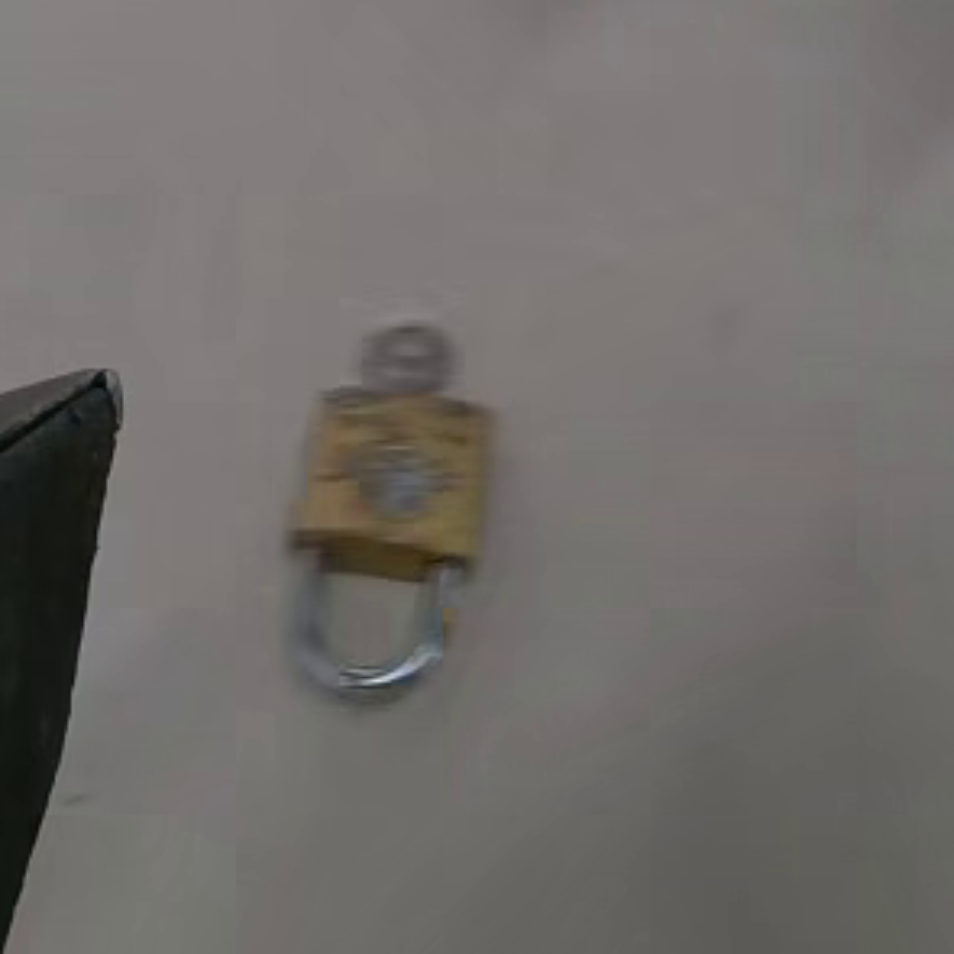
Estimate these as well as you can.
the padlock grip opening (millimetres) = 21
the padlock len (millimetres) = 37
